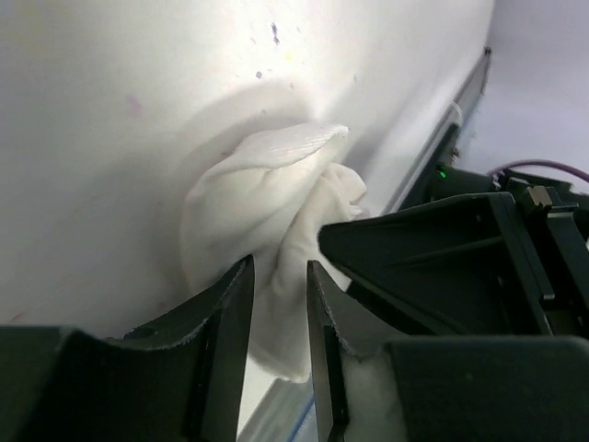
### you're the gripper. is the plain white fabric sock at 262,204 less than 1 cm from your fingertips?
Nope

